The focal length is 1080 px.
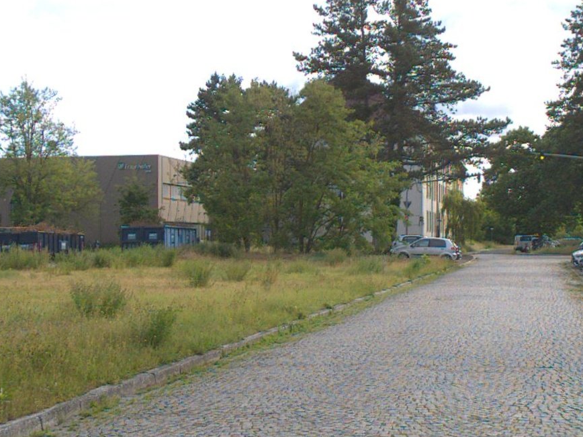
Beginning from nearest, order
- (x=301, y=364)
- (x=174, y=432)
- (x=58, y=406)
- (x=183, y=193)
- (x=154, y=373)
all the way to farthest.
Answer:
(x=174, y=432) < (x=58, y=406) < (x=154, y=373) < (x=301, y=364) < (x=183, y=193)

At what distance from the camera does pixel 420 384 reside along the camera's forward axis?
1131cm

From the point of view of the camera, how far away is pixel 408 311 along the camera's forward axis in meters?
22.7

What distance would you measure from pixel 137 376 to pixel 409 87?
67387mm

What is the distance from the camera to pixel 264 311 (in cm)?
1993

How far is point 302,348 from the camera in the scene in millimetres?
15561

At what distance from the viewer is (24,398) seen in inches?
381

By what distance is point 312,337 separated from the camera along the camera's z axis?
1792 cm

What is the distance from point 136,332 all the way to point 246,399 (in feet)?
12.7

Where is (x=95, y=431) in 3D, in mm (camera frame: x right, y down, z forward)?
(-1633, 1687, 8963)

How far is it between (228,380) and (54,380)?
2072 millimetres

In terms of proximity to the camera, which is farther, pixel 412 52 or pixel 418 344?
pixel 412 52

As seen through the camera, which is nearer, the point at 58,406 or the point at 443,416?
the point at 443,416

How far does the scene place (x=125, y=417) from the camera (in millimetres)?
9743

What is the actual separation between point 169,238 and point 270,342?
41.3m

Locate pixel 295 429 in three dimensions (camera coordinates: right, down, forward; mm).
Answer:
(33, 1632, 8739)

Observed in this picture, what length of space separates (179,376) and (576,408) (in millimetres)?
4954

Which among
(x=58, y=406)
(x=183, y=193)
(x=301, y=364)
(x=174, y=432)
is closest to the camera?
(x=174, y=432)

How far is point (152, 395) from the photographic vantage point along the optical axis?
11.2 metres

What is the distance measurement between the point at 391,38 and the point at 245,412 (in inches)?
2854

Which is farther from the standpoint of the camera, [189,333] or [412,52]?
[412,52]

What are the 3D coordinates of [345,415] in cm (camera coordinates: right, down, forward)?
(46, 161, 926)

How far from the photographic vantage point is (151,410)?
10047mm
